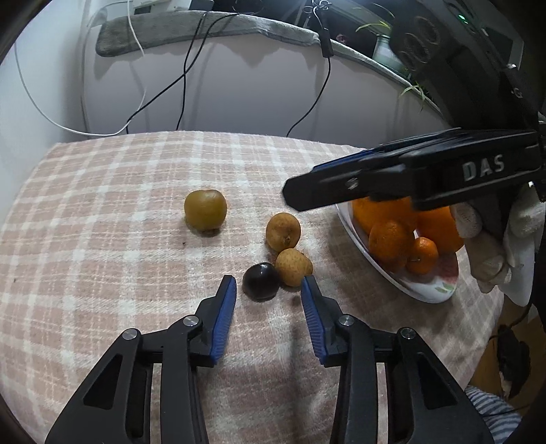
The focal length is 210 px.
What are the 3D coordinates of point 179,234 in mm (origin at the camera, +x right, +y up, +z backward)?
(-68, -6, -150)

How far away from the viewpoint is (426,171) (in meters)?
0.050

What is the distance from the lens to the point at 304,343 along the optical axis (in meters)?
0.119

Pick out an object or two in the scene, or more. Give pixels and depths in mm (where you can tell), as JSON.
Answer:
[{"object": "small dark fruit", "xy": [260, 280], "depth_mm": 126}, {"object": "plate", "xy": [427, 294], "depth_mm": 134}, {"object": "yellow-green fruit", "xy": [205, 209], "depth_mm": 144}, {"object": "tan fruit", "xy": [292, 262], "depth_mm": 135}, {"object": "table", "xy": [84, 239]}]

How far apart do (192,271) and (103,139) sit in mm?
240

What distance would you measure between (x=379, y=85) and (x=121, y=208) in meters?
0.581

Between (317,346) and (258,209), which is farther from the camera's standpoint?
(258,209)

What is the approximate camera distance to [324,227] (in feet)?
0.637

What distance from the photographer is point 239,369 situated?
0.100m

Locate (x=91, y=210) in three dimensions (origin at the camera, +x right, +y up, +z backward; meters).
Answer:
(-0.159, 0.014, -0.137)

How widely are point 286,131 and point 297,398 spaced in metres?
0.493

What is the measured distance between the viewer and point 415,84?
378mm

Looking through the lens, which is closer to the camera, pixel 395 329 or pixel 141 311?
pixel 141 311

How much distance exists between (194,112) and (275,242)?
0.366m

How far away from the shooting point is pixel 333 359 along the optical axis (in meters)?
0.066

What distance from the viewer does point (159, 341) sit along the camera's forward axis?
2.62 inches

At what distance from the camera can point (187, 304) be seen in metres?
0.119

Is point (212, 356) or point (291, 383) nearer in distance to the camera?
point (212, 356)
